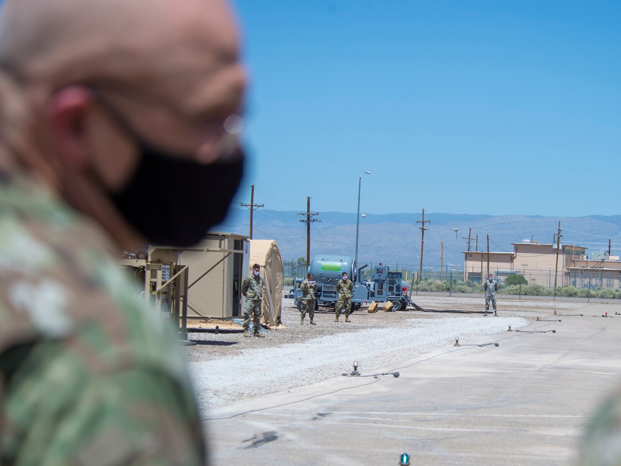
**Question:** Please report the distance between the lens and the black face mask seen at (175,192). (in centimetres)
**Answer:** 109.8 centimetres from the camera.

